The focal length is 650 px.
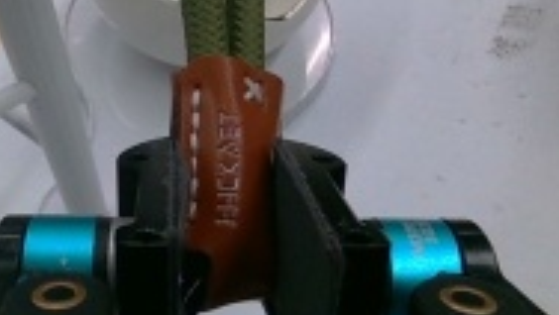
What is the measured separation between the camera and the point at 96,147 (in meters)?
0.355

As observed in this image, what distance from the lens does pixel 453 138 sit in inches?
15.18

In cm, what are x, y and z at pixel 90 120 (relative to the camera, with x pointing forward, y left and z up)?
(36.1, 10.9, 2.2)

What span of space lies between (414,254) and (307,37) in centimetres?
32.2

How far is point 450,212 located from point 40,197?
22.0 centimetres

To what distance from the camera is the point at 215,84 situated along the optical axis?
0.111 meters

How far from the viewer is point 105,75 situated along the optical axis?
0.375 m

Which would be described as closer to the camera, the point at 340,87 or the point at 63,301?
the point at 63,301

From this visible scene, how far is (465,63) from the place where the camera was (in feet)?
1.362

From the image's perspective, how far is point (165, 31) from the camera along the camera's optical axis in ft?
1.050

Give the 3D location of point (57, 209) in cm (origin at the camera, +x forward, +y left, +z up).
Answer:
(32.2, 11.5, -2.7)

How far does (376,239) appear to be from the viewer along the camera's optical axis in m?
0.083

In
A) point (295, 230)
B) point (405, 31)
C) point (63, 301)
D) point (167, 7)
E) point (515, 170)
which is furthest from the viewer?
point (405, 31)

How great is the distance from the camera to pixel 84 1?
15.74 inches

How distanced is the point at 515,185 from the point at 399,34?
0.117m

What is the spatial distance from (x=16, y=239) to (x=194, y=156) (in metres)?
0.036

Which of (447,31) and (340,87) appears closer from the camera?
(340,87)

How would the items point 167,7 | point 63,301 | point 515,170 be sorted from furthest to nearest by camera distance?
point 515,170 → point 167,7 → point 63,301

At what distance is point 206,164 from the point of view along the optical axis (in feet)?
0.357

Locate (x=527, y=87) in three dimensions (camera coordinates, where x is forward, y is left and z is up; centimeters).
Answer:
(40.9, -14.3, 4.1)

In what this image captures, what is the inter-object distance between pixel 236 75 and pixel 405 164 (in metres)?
0.272

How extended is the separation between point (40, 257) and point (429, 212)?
0.299 meters

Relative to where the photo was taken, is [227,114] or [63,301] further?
[227,114]
